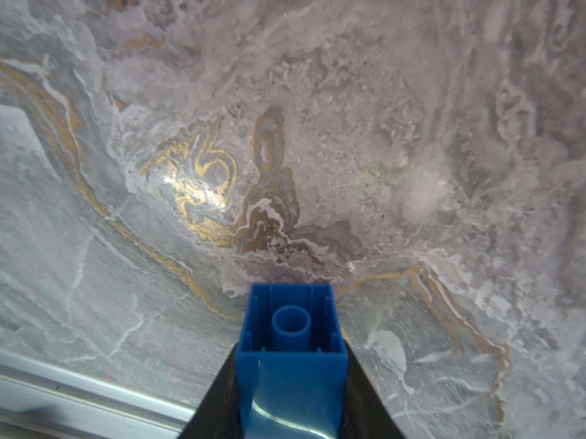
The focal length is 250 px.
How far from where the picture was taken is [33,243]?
0.091m

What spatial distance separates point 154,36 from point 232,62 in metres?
0.023

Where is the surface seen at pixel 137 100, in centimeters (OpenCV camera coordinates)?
(-4.8, -3.4, 7.5)

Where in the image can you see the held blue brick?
(290, 323)

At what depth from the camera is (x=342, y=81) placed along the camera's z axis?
0.245 ft

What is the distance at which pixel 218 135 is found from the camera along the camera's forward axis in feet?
0.261

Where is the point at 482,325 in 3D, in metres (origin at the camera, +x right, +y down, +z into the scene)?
(0.082, 0.043, 0.110)

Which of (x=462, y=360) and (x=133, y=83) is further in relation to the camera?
(x=462, y=360)

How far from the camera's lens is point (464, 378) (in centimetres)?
12.1

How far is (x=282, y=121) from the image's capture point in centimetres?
7.8

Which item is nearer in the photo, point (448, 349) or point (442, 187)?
point (442, 187)

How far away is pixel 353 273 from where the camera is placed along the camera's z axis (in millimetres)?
99

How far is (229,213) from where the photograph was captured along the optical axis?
8.9 cm

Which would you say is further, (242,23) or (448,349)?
(448,349)

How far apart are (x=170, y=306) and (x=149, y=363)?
3.4cm

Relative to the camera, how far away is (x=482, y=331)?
0.111 m

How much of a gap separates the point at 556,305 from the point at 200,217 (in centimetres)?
15.0

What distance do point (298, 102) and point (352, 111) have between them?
0.017m
